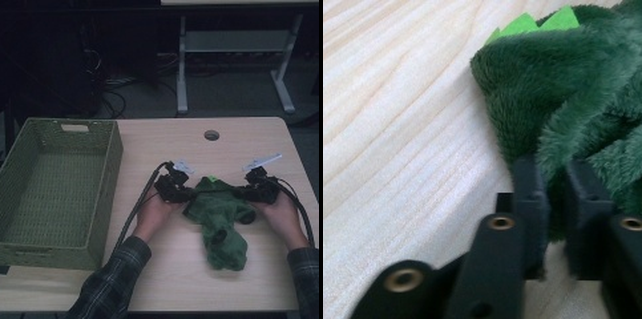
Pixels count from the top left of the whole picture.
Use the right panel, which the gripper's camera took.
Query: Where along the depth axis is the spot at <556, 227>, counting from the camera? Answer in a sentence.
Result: Seen from the camera, the spot at <556, 227> lies at a depth of 9.0 centimetres.
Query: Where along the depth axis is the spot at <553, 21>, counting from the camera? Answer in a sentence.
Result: Seen from the camera, the spot at <553, 21> lies at a depth of 9.7 centimetres.
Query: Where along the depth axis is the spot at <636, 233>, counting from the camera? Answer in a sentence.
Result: Seen from the camera, the spot at <636, 233> lies at a depth of 6.1 centimetres.
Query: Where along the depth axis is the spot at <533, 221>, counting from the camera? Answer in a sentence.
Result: Seen from the camera, the spot at <533, 221> lies at a depth of 7.4 centimetres.
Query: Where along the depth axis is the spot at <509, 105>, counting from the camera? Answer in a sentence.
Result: Seen from the camera, the spot at <509, 105> lies at a depth of 9.8 centimetres.
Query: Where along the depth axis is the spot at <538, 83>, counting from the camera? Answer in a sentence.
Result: Seen from the camera, the spot at <538, 83> lies at a depth of 9.4 centimetres.
